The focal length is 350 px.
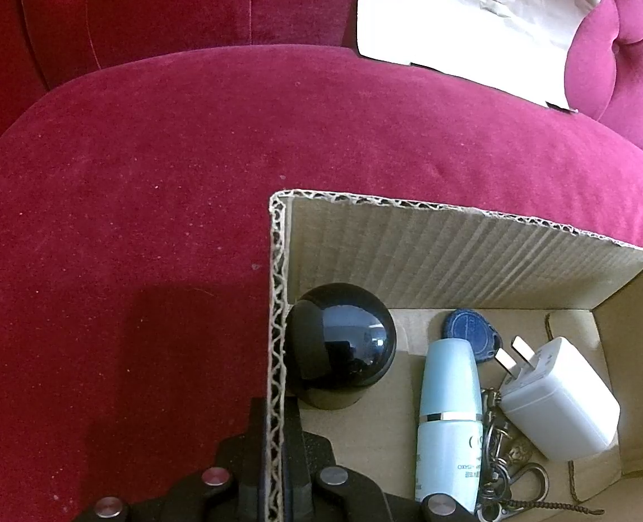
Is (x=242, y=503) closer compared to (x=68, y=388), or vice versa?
(x=242, y=503)

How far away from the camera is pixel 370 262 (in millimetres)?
124

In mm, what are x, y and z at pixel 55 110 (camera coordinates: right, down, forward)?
(-250, -166, 244)

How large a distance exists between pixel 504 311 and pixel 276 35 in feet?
1.173

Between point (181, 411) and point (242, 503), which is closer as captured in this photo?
point (242, 503)

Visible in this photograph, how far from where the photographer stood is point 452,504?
62 mm

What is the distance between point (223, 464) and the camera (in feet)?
0.241

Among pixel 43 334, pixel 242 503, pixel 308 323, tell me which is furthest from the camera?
pixel 43 334

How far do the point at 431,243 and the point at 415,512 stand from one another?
0.083 meters

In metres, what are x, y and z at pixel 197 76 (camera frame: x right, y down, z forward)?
(-0.104, -0.173, 0.267)

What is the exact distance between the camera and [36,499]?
0.269 feet

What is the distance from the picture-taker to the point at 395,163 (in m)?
0.215

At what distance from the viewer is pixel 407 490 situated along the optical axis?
11.1 centimetres

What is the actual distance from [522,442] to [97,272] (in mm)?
224

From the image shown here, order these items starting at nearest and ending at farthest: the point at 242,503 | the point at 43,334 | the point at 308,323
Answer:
the point at 242,503 < the point at 308,323 < the point at 43,334

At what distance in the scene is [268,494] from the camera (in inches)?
2.38

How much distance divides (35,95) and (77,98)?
0.423ft

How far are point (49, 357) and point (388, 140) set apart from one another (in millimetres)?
241

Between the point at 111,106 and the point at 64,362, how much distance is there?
0.755 ft

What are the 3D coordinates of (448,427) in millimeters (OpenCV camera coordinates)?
(48, 58, 110)

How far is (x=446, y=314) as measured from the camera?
0.157 metres

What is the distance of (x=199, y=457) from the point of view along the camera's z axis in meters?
0.109

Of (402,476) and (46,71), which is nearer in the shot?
(402,476)
